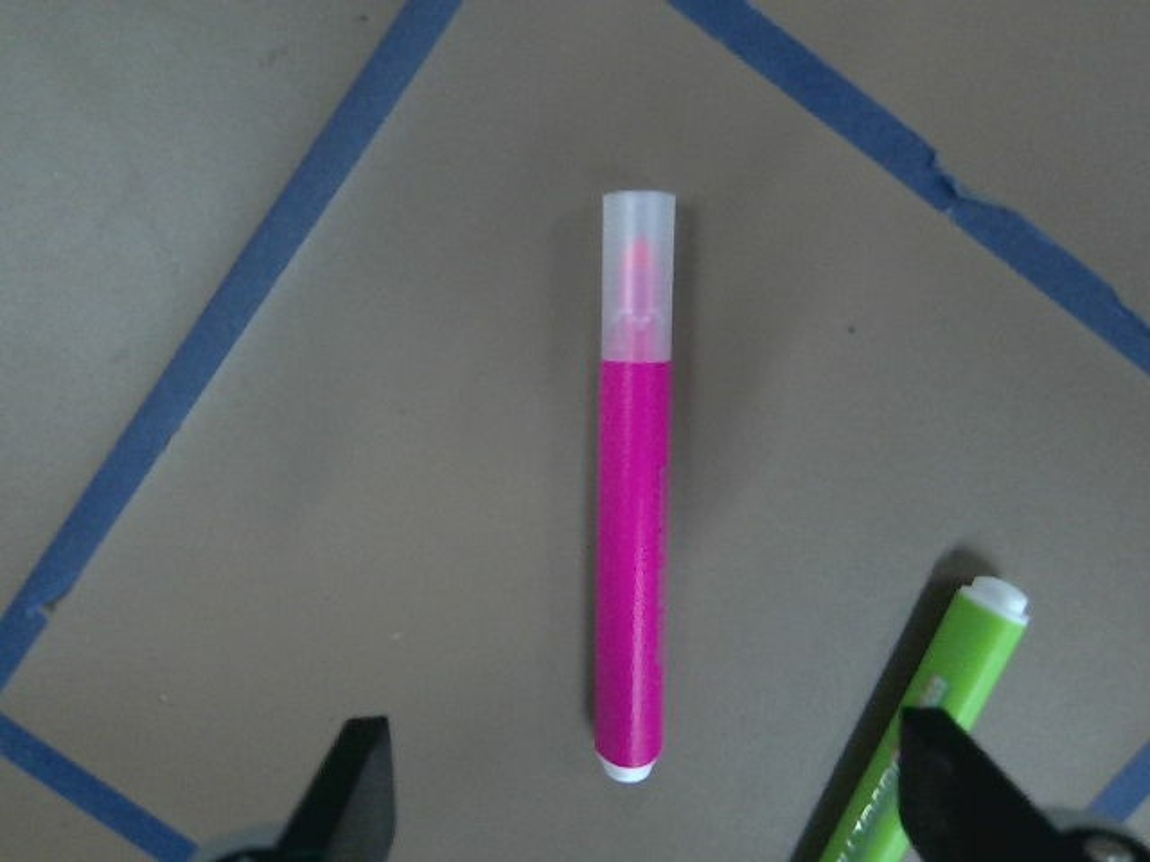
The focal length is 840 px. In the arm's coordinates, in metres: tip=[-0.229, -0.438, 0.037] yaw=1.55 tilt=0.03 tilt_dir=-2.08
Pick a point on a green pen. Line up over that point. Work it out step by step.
Green pen: at (967, 658)
Where the gripper would land: (634, 671)
Error right in the image ≈ 0.074 m
Error up in the image ≈ 0.003 m
Image right, in the arm's axes = (cos(yaw), sin(yaw)) = (cos(1.55), sin(1.55)) = (0.021, 1.000)
Image up, in the arm's axes = (-sin(yaw), cos(yaw)) = (-1.000, 0.021)
Move = error right × image right + error up × image up = 0.074 × (0.021, 1.000) + 0.003 × (-1.000, 0.021) = (-0.001, 0.074) m
New position = tip + move = (-0.229, -0.438) + (-0.001, 0.074) = (-0.230, -0.364) m
Length of the move = √((-0.001)² + 0.074²) = 0.074 m
Already lined up (within 0.02 m)? 0.074 ≥ 0.02, so no
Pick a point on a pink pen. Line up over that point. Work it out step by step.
Pink pen: at (629, 559)
Where the gripper would land: (634, 671)
Error right in the image ≈ -0.001 m
Error up in the image ≈ 0.026 m
Image right, in the arm's axes = (cos(yaw), sin(yaw)) = (cos(1.55), sin(1.55)) = (0.021, 1.000)
Image up, in the arm's axes = (-sin(yaw), cos(yaw)) = (-1.000, 0.021)
Move = error right × image right + error up × image up = -0.001 × (0.021, 1.000) + 0.026 × (-1.000, 0.021) = (-0.026, 0.000) m
New position = tip + move = (-0.229, -0.438) + (-0.026, 0.000) = (-0.255, -0.438) m
Length of the move = √((-0.026)² + 0.000²) = 0.026 m
Already lined up (within 0.02 m)? 0.026 ≥ 0.02, so no
